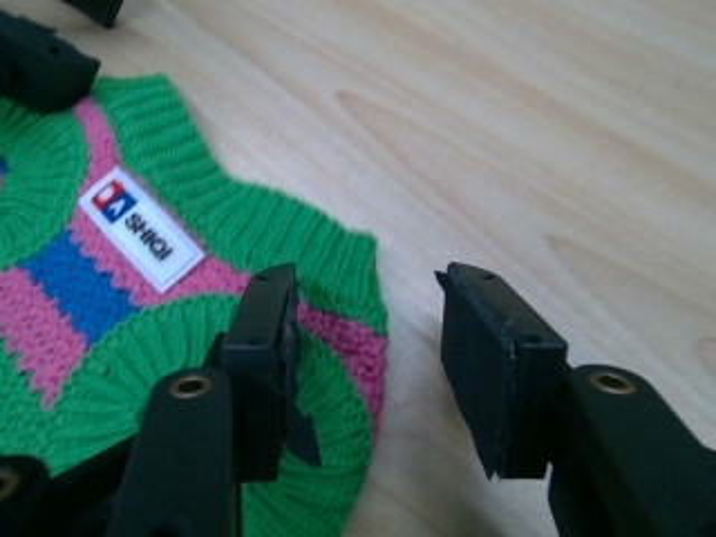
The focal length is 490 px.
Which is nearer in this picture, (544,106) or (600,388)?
(600,388)

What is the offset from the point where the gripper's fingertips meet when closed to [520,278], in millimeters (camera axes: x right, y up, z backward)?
(38, 4, -10)

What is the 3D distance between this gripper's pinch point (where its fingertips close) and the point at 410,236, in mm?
25

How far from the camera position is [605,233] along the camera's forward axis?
128 mm

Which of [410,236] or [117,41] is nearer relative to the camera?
[410,236]

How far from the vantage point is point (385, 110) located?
0.490 ft

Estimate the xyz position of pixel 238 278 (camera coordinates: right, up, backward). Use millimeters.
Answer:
(-27, -2, -107)

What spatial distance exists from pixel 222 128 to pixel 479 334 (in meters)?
0.107

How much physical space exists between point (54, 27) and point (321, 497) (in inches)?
7.45

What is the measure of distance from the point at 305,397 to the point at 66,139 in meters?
0.107

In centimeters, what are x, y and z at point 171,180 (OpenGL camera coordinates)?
(-5.1, 2.4, -13.0)

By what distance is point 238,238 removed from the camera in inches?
4.80

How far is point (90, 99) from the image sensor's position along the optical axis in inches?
5.62

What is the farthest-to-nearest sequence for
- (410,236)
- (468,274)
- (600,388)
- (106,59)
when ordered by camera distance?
1. (106,59)
2. (410,236)
3. (468,274)
4. (600,388)

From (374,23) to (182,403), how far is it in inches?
5.96

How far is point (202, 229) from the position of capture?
0.403 ft

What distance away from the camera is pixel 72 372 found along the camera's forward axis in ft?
0.350

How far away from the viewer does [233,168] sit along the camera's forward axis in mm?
140

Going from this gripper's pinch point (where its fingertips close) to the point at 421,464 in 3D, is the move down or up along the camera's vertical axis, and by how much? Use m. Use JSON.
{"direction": "down", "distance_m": 0.035}

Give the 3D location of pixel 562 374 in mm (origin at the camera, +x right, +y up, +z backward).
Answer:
(28, -15, -68)

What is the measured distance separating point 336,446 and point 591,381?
0.141 feet

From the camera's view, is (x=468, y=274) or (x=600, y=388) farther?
(x=468, y=274)

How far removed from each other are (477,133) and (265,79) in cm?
7.0

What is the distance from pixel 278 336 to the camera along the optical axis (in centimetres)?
7.1

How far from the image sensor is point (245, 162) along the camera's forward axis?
142 mm

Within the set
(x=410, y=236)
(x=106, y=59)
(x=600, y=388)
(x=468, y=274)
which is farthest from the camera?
(x=106, y=59)

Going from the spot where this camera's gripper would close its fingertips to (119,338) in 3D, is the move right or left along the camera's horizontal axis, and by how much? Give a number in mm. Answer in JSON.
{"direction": "left", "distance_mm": 58}
